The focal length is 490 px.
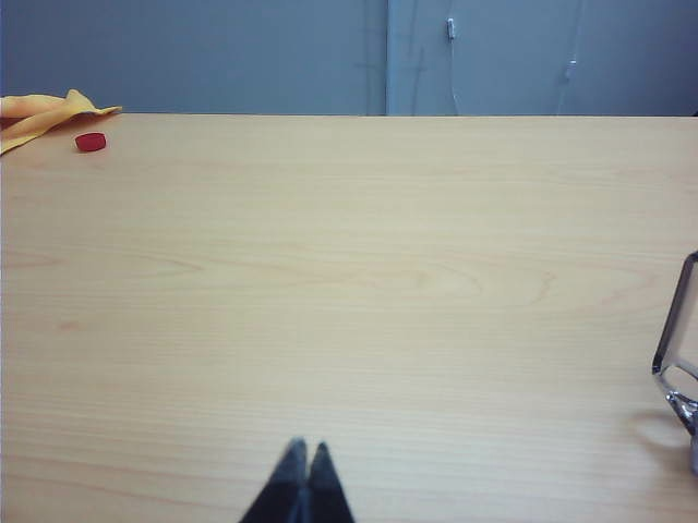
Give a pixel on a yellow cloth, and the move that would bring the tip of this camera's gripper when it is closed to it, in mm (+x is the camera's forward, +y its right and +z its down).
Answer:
(44, 112), offset (579, -416, -242)

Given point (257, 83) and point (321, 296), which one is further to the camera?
point (257, 83)

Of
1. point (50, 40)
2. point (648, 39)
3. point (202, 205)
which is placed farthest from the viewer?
point (50, 40)

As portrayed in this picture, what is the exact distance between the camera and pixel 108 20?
5.677ft

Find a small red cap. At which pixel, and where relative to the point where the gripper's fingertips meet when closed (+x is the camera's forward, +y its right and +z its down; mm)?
(91, 143), offset (507, -314, -183)

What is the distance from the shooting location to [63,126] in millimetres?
684

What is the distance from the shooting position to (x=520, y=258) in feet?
1.269

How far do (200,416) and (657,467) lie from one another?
23.1 cm

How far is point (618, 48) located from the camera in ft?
5.470

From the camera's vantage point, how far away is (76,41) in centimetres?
177.9

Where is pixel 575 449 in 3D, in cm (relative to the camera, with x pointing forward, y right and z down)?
(24.7, 10.8, 9.3)

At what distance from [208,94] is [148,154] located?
1394mm

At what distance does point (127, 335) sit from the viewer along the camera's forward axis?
1.068 feet

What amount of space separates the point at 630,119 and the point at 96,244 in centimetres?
64.2

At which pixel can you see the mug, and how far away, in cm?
(678, 349), 24.9 cm

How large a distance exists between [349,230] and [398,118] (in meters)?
0.303

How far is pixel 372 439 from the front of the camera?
25.4 cm

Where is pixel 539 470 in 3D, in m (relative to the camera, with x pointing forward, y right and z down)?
(0.238, 0.086, 0.099)

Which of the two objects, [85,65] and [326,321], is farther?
[85,65]

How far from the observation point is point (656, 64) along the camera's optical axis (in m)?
1.685
